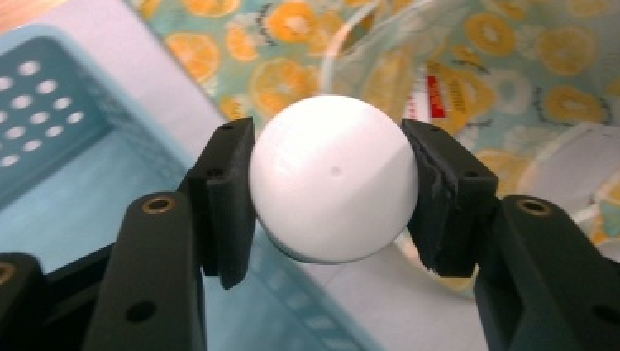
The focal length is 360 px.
Seen from the camera, the round white lid at (333, 177) lies at a depth of 0.089 m.
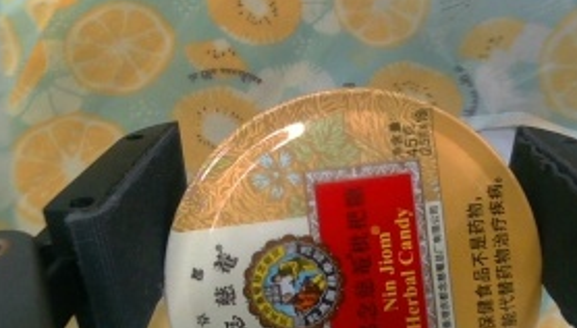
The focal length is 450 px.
Seen from the camera, the round gold candy tin at (353, 279) lies at a depth of 0.070 m.
